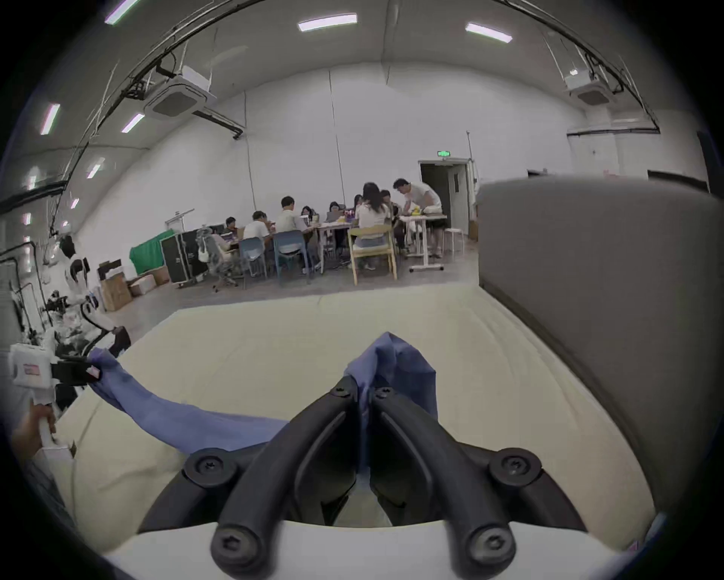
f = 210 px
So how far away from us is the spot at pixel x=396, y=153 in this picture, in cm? 479.3
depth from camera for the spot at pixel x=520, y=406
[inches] 13.6
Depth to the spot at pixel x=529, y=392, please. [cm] 36.9
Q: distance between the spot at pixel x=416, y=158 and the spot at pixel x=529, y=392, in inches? 231.4
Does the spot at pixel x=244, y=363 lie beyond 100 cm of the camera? No
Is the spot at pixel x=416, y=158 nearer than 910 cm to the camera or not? Yes
